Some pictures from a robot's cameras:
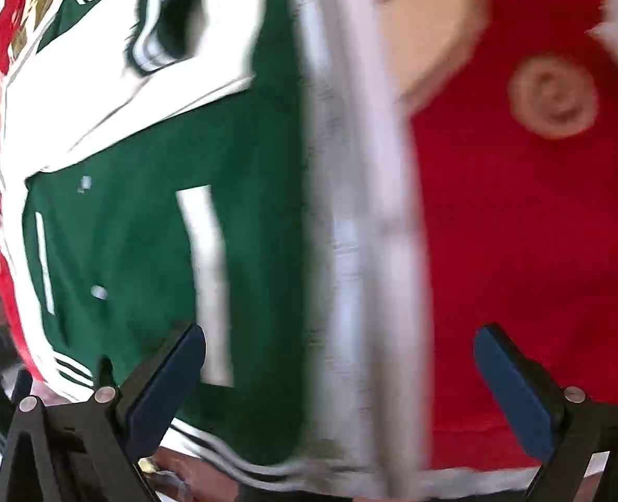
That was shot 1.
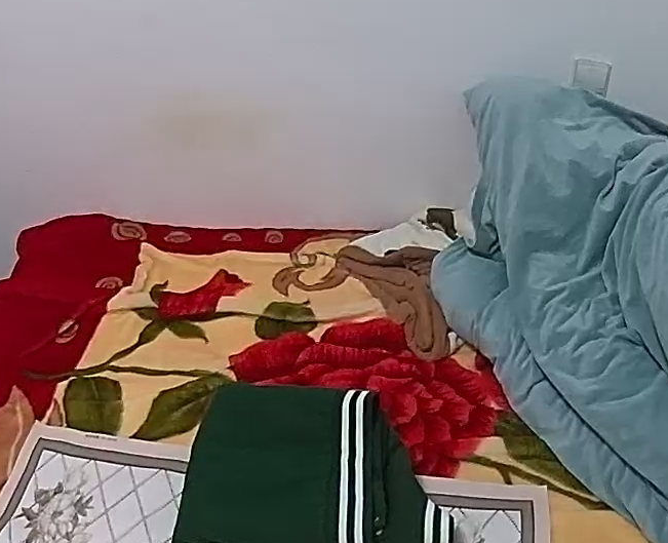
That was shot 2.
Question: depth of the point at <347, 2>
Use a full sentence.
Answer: Along the camera's viewing axis, the point at <347, 2> is 1167 mm out.

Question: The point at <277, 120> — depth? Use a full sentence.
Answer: Seen from the camera, the point at <277, 120> lies at a depth of 1328 mm.

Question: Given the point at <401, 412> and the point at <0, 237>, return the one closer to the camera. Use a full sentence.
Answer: Of the point at <401, 412> and the point at <0, 237>, the one in front from the camera's view is the point at <401, 412>.

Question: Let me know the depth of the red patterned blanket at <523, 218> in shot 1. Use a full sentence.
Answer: The distance from the camera to the red patterned blanket at <523, 218> in shot 1 is 156 mm.

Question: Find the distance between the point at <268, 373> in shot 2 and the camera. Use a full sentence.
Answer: The camera's distance to the point at <268, 373> in shot 2 comes out to 1109 mm.

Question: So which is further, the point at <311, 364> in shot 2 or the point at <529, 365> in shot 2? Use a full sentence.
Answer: Between the point at <311, 364> in shot 2 and the point at <529, 365> in shot 2, the greater distance from the camera belongs to the point at <311, 364> in shot 2.

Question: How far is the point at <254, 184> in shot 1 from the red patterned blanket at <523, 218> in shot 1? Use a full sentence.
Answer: A string stretched from the point at <254, 184> in shot 1 to the red patterned blanket at <523, 218> in shot 1 would measure 174 mm.

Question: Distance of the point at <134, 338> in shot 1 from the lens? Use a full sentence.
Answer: The photo places the point at <134, 338> in shot 1 at a depth of 322 mm.

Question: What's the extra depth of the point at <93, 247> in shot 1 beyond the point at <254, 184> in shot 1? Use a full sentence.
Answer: From the camera, the point at <93, 247> in shot 1 is more distant than the point at <254, 184> in shot 1 by 124 mm.

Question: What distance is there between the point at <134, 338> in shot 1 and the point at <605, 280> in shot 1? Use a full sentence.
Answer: As the crow flies, the point at <134, 338> in shot 1 to the point at <605, 280> in shot 1 is 438 mm.

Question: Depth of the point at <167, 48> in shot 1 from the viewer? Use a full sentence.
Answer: The depth of the point at <167, 48> in shot 1 is 208 mm.

